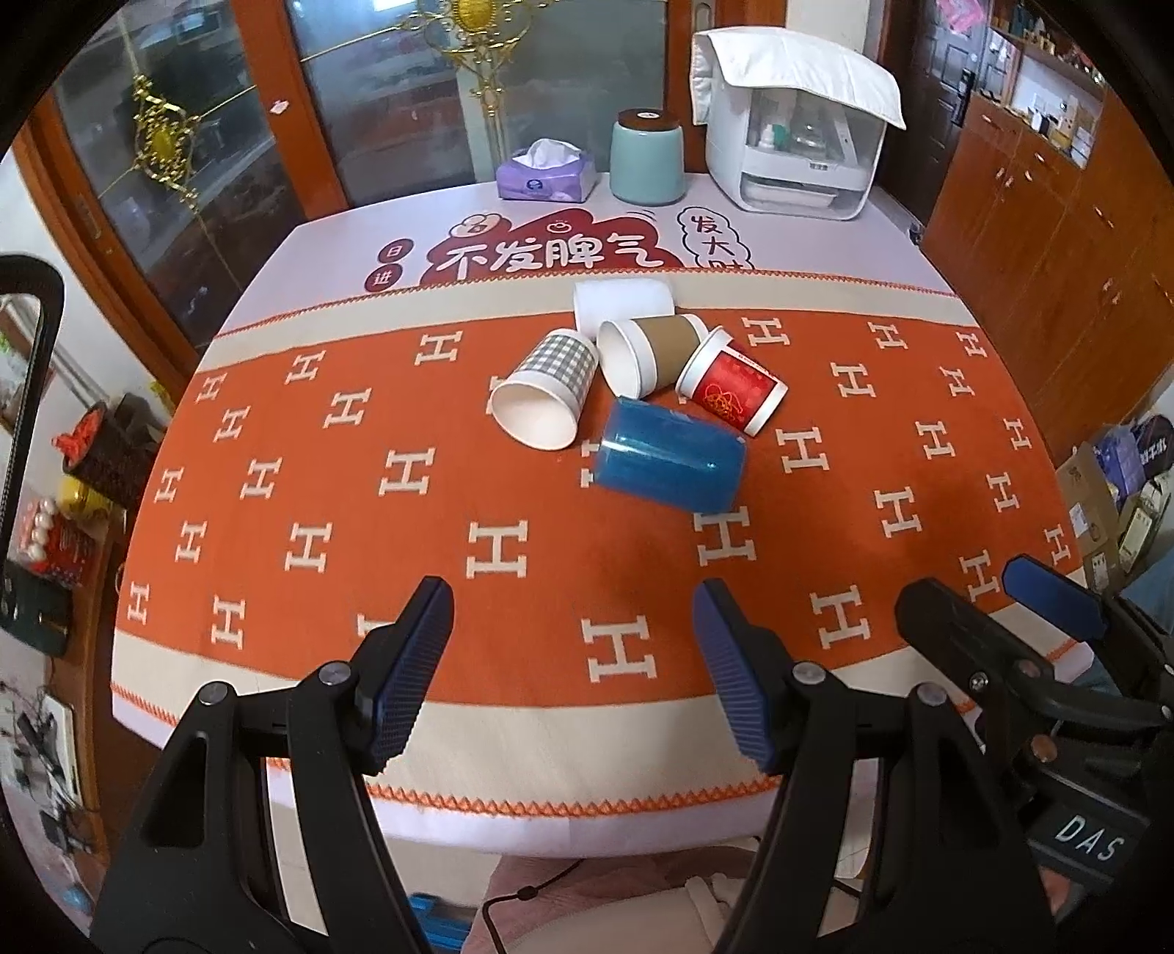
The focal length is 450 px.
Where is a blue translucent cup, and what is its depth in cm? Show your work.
Location: (662, 455)
Edge pixels: (601, 437), (740, 478)
Apparent size = √((740 − 601)² + (478 − 437)²) = 145 px
Actual size ≈ 10.6 cm
Depth = focal length × actual size / apparent size = 450 × 10.6 / 145 = 32.9 cm
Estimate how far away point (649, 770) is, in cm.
25.5
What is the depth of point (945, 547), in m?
0.314
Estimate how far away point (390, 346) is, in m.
0.471
